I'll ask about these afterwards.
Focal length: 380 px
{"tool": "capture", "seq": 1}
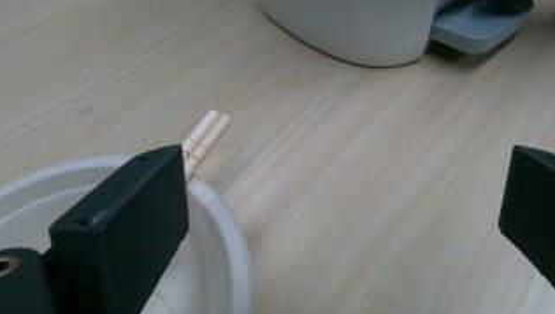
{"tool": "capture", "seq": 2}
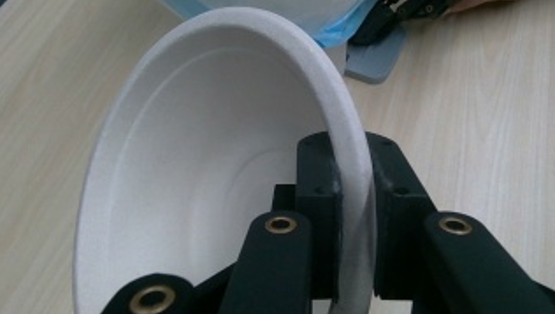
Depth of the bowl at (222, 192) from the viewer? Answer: about 188 mm
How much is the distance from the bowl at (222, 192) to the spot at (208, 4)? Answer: about 113 mm
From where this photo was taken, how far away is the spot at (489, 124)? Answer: about 294 mm
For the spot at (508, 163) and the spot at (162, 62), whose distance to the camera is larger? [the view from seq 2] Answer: the spot at (508, 163)
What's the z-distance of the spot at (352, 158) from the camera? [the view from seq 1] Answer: about 206 mm
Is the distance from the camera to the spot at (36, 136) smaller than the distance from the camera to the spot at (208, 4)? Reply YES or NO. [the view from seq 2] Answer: NO
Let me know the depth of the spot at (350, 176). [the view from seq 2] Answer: about 84 mm
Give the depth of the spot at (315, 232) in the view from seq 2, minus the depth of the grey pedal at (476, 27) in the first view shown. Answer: -143 mm
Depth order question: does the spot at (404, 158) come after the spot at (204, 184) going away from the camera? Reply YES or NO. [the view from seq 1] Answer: YES
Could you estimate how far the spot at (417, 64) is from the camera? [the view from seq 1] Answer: about 248 mm
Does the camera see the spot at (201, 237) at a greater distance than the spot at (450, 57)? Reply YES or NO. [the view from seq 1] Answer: NO
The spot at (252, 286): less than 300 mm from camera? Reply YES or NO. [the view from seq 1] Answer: YES
